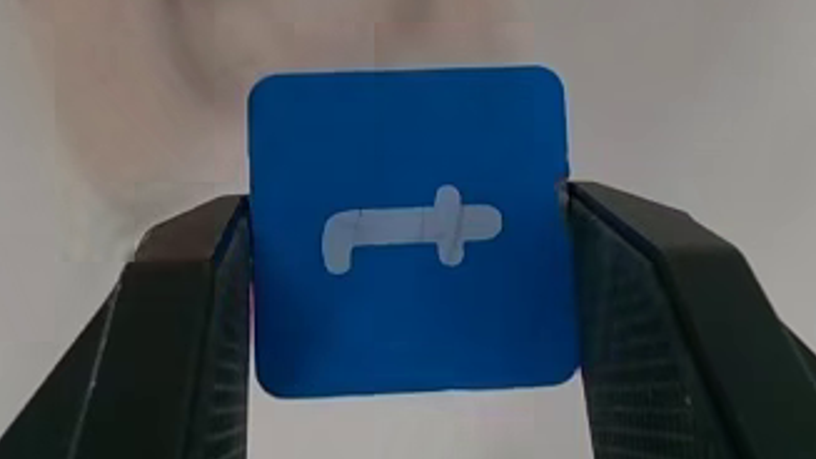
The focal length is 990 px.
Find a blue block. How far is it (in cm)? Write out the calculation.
Position in the image: (410, 240)
Opposite edges: (407, 74), (418, 390)
Span in pixels = sqrt((418 - 407)**2 + (390 - 74)**2) = 316 px
Actual span ~ 3.1 cm
Distance = focal length * actual span / span in pixels = 990 * 3.1 / 316 = 9.7 cm
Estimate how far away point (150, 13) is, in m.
0.13
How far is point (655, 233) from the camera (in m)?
0.08
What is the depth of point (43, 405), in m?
0.07
